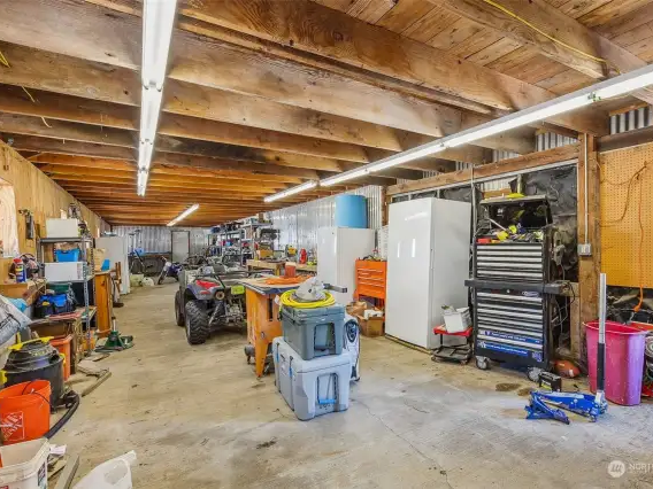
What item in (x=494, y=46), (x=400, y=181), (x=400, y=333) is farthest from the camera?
(x=400, y=181)

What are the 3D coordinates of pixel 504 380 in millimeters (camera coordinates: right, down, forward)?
(1864, 1430, 3583)

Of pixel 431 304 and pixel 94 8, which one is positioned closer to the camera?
pixel 94 8

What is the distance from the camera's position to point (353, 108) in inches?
120

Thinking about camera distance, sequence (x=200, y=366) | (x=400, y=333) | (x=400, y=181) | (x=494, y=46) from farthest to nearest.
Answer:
1. (x=400, y=181)
2. (x=400, y=333)
3. (x=200, y=366)
4. (x=494, y=46)

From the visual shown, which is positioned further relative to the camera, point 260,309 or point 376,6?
point 260,309

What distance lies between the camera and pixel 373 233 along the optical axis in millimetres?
6605

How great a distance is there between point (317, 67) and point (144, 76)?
112cm

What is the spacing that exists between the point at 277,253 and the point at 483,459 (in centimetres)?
731

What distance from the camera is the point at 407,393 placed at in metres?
3.28

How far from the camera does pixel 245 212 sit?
37.9ft

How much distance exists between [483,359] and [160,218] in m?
12.4

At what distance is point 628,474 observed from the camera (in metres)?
2.10

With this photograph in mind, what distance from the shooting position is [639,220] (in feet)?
10.9

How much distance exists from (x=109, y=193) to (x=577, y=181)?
27.0ft

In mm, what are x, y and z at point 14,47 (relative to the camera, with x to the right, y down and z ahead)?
(-2169, -1370, 2357)

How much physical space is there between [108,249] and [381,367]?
9.20m

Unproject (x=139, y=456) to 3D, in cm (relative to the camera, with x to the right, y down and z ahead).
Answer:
(-128, 145, 233)

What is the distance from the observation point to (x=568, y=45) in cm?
209

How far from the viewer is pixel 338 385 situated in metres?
2.90

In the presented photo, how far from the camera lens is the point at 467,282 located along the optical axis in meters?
3.97

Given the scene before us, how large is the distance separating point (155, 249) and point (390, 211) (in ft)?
50.9

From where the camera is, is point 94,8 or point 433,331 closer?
point 94,8
